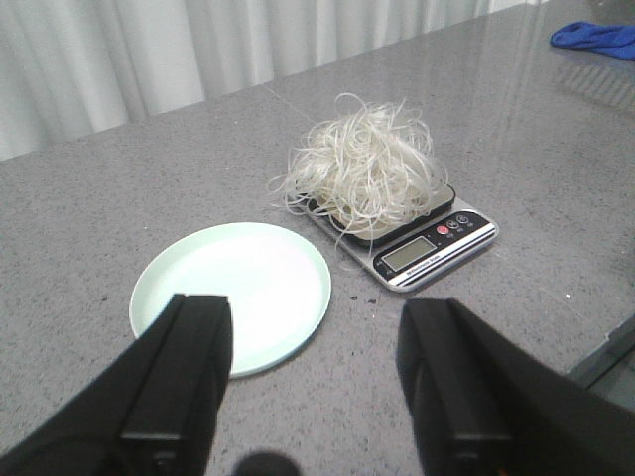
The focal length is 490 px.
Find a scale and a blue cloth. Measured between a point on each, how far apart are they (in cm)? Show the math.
Scale: at (407, 255), depth ≈ 47.5 cm
Blue cloth: at (613, 40), depth ≈ 88.8 cm
Difference in the image plane ≈ 57.3 cm
Depth difference = 88.8 - 47.5 = 41.3 cm
Distance = √(difference in the image plane² + depth difference²) = √(57.3² + 41.3²) = 70.6 cm
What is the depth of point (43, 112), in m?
0.716
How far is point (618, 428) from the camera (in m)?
0.067
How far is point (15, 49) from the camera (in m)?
0.651
